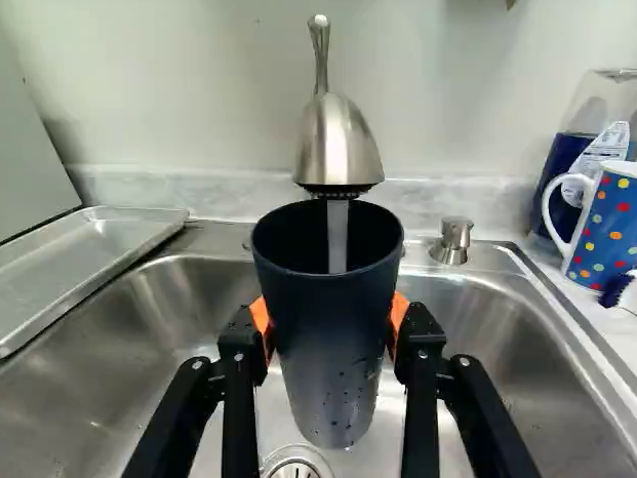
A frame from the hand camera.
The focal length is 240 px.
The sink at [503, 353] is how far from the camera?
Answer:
28.5 cm
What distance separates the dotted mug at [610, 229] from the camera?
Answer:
25.1 cm
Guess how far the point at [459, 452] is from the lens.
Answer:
30.4 cm
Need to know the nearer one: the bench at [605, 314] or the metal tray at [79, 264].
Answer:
the bench
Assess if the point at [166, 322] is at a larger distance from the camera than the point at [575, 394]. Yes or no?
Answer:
yes
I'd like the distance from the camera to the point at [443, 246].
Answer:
35.2 cm
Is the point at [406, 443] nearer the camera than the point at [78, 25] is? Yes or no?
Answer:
yes
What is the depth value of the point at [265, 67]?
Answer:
38.6 cm
